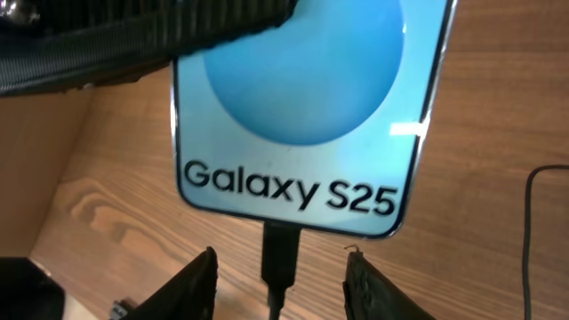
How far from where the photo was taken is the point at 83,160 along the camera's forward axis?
73.5 cm

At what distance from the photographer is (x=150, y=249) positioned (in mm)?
535

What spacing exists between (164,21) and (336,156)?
54mm

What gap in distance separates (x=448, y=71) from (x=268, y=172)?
0.384 m

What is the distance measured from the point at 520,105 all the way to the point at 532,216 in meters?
0.126

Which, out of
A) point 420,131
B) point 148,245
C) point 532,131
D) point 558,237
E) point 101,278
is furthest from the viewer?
point 101,278

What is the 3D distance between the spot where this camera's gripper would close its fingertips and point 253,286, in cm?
35.9

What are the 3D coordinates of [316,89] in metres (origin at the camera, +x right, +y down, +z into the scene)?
(0.009, -0.019, 0.076)

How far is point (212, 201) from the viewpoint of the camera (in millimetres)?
89

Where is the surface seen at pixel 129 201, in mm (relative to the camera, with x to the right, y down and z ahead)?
(-320, 88, 603)

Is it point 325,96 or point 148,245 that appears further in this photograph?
point 148,245

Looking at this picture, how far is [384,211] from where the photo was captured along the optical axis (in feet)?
0.262

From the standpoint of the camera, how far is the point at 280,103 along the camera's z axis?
0.079 meters

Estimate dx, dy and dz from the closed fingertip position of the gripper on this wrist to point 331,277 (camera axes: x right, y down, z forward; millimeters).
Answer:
(64, 118, 276)

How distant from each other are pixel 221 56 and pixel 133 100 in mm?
722

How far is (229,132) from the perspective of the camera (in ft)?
0.272

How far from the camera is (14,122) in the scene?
665 millimetres

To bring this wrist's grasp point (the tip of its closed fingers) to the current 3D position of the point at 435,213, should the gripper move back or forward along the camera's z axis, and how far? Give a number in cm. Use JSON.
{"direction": "forward", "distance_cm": 24.1}

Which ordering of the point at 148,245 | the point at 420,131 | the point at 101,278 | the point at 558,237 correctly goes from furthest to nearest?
1. the point at 101,278
2. the point at 148,245
3. the point at 558,237
4. the point at 420,131

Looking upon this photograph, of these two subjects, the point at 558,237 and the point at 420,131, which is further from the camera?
the point at 558,237

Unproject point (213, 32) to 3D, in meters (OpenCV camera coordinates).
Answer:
(-0.016, -0.031, 0.070)

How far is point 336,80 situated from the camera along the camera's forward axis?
0.075 meters

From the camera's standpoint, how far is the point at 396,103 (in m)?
0.073

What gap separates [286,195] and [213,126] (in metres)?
0.029

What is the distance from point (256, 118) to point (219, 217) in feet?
1.399

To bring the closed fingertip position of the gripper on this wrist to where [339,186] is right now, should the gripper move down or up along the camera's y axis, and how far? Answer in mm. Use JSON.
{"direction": "up", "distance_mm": 27}

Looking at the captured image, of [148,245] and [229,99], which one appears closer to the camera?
[229,99]
